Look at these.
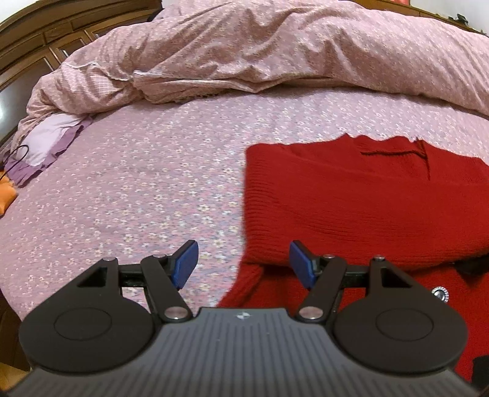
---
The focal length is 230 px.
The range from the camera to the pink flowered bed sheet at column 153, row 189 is 30.5 cm.
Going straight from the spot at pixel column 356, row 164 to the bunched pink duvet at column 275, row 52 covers 31.0 cm.
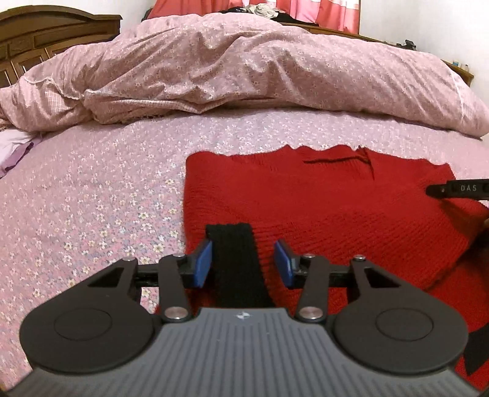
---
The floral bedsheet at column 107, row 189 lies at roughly 28.0 cm from the camera.
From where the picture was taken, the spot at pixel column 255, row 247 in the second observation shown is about 15.3 cm away.
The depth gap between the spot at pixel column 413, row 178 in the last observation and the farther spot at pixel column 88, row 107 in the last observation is 17.6 cm.
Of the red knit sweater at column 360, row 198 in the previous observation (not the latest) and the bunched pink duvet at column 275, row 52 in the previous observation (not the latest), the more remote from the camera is the bunched pink duvet.
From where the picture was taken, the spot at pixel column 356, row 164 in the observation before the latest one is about 27.2 cm away.
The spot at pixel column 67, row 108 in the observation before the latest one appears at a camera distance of 53.3 cm.
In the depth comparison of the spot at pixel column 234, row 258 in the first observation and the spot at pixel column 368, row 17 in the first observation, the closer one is the spot at pixel column 234, row 258 in the first observation.
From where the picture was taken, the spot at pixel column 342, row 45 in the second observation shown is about 48.9 cm away.
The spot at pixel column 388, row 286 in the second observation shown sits 7.3 cm from the camera.
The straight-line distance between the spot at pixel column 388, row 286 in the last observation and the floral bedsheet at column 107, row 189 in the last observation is 32.8 cm.
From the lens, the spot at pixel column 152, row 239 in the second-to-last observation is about 24.4 cm away.
